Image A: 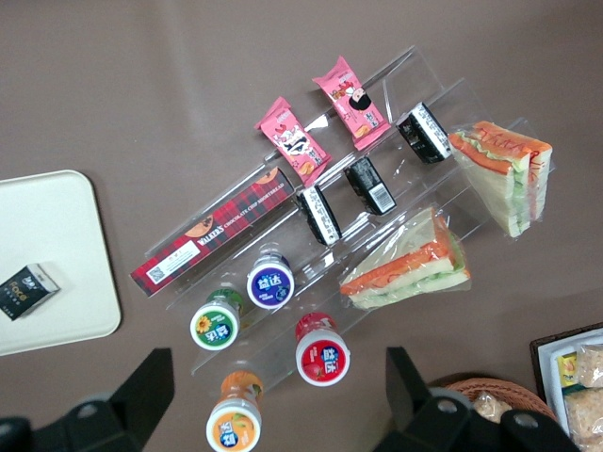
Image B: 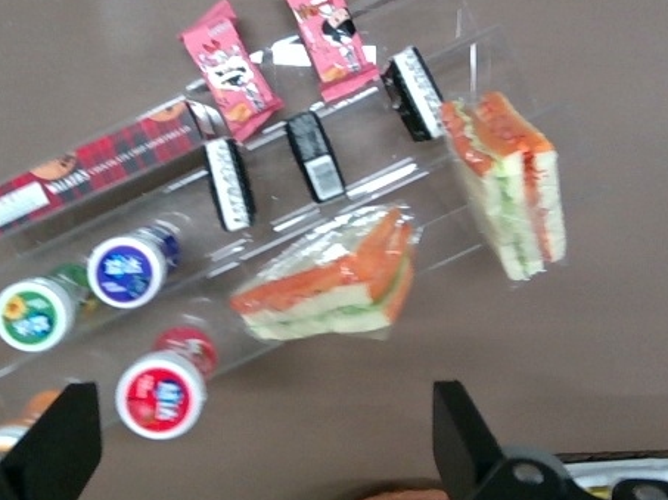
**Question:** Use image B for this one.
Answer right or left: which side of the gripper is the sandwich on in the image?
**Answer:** right

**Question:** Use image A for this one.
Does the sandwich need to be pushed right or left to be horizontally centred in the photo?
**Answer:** left

